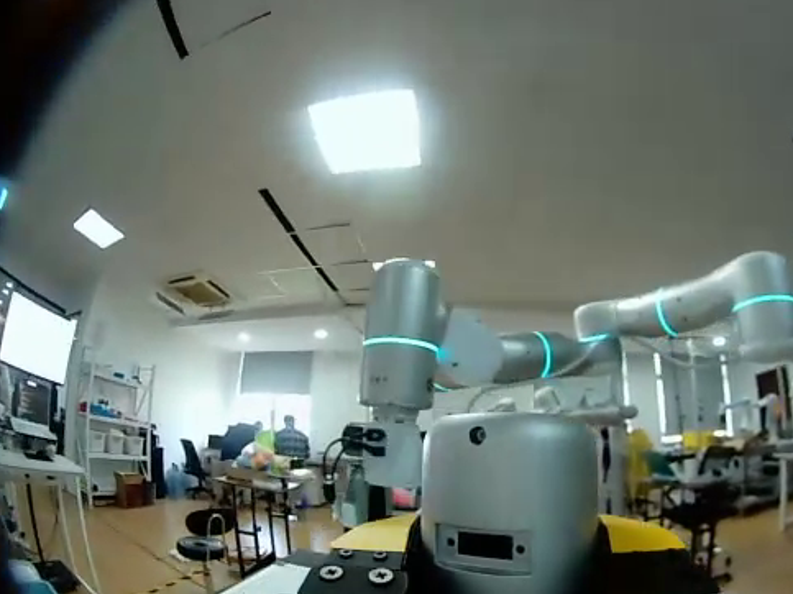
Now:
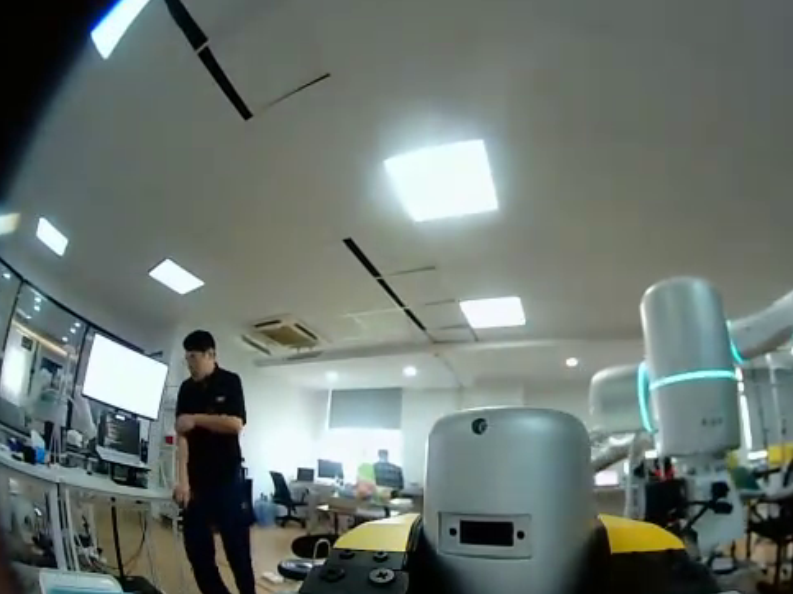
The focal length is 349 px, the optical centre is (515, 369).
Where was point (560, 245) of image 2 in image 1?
[482, 209]
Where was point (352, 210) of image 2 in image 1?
[270, 159]
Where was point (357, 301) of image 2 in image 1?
[270, 258]
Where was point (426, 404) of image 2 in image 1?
[335, 369]
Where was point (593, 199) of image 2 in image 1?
[522, 164]
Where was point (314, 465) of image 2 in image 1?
[224, 431]
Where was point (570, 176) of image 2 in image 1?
[501, 137]
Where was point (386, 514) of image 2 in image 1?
[283, 486]
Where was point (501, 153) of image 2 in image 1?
[433, 106]
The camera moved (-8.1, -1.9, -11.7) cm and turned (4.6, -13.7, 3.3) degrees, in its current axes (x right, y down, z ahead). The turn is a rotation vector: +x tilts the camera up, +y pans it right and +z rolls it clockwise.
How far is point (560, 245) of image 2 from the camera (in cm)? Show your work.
Same point in image 1: (482, 209)
Lens distortion: too large to triangulate
Depth by eye ~ 257.1 cm
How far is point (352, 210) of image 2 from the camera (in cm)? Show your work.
Same point in image 1: (270, 159)
Lens distortion: too large to triangulate
Depth by eye ~ 200.0 cm
